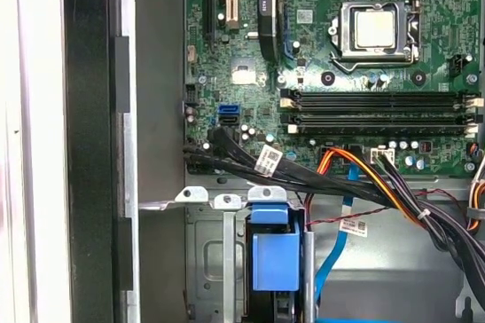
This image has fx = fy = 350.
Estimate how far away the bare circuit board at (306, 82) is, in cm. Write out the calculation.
Physical size ≈ 24.4 cm
Edges: (185, 82), (478, 82)
Size in the image = 478 − 185 = 293 px
Distance from the camera = focal length × physical size / size in the image = 350 × 24.4 / 293 = 29.1 cm
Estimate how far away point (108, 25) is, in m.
0.14
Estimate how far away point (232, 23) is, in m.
0.29
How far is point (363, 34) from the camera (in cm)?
28.7
